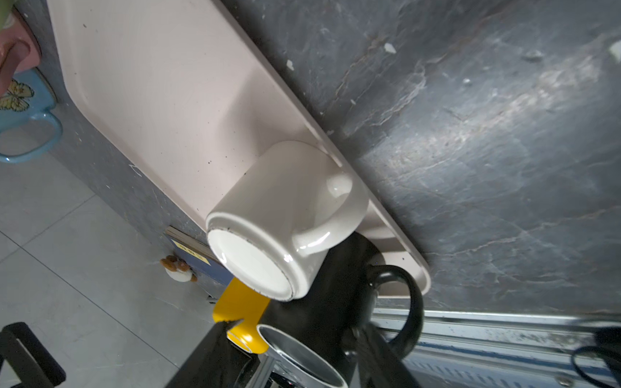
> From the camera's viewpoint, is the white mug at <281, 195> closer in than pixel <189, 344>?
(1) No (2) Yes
(2) Yes
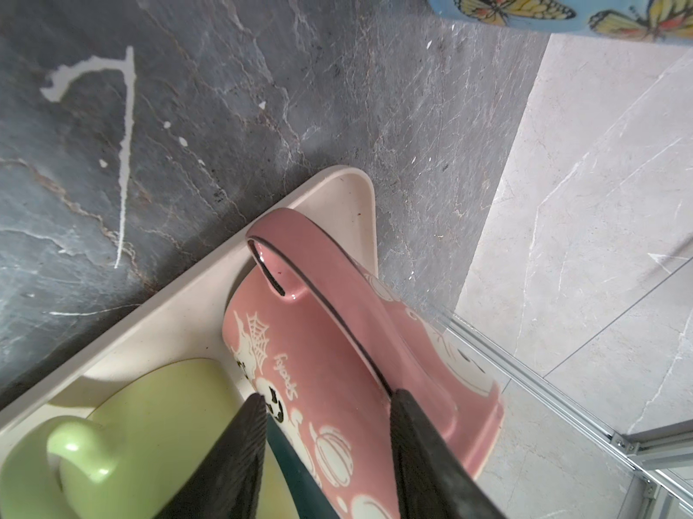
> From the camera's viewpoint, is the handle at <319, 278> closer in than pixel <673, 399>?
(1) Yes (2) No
(1) Yes
